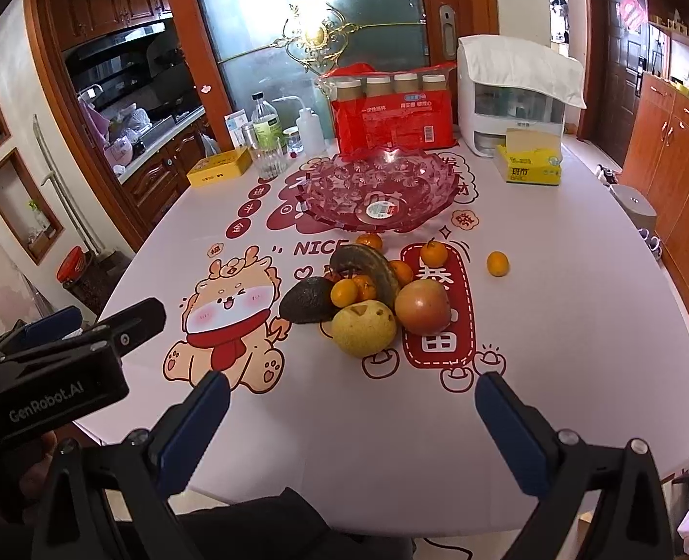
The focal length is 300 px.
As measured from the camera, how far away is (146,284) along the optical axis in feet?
1.730

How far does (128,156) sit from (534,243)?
1.783 meters

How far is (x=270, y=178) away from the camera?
0.700 m

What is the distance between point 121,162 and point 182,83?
104.9 centimetres

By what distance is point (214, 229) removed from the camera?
1.969ft

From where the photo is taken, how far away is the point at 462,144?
0.675 meters

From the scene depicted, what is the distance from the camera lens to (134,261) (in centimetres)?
60.1

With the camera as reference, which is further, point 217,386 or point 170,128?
point 170,128

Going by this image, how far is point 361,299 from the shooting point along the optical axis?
0.369 meters

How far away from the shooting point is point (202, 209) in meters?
0.680

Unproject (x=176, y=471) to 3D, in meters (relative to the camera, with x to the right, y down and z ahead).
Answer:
(-0.052, 0.057, 0.065)

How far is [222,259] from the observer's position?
1.725 ft

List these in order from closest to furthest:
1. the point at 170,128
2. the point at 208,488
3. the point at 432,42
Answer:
the point at 208,488 → the point at 432,42 → the point at 170,128

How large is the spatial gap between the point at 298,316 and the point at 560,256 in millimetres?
418

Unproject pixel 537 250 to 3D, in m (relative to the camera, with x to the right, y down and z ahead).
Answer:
(0.312, -0.050, 0.407)

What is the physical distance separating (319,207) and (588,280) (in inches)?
18.34

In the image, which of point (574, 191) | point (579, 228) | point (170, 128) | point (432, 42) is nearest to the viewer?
point (579, 228)

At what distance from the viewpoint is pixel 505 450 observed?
0.080m

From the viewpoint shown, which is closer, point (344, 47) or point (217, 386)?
point (217, 386)

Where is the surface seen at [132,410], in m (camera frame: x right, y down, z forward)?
(-0.332, 0.199, 0.341)

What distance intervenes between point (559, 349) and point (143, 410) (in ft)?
1.926

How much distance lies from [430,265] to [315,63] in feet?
2.175

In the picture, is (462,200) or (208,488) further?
(462,200)
